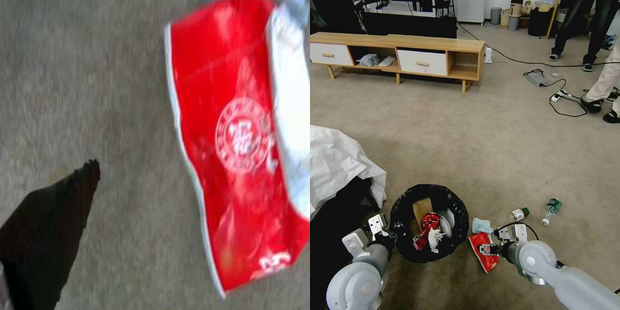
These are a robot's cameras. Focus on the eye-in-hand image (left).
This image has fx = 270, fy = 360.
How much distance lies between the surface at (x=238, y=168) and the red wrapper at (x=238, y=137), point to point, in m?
~0.016 m

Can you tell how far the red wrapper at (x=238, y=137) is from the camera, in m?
Close to 0.182 m.

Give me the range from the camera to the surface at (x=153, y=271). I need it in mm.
It's roughly 238 mm from the lens.

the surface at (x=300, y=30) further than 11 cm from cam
yes

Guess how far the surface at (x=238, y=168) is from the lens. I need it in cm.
It's roughly 18.2 cm from the lens.

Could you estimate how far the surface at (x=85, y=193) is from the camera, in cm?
11.7 cm, roughly.

